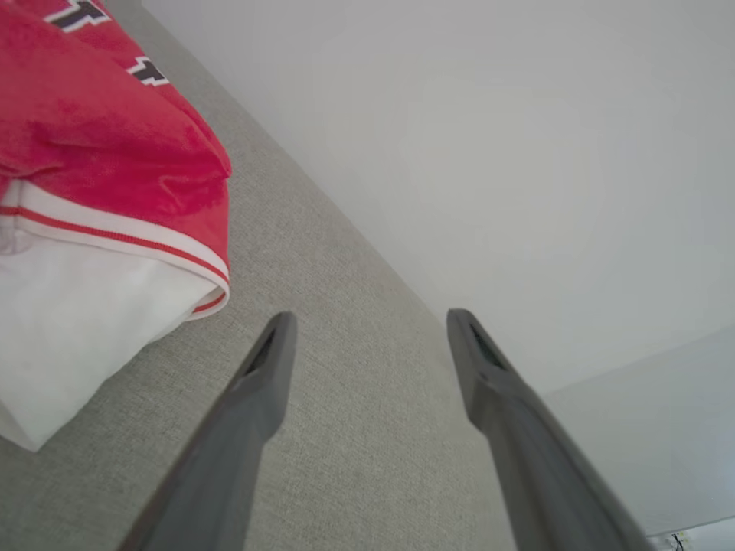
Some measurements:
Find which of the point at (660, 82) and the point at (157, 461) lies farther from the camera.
point at (660, 82)

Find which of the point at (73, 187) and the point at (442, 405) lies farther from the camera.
point at (442, 405)

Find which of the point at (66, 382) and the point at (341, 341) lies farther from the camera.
point at (341, 341)

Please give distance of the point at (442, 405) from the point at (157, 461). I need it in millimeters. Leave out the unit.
255

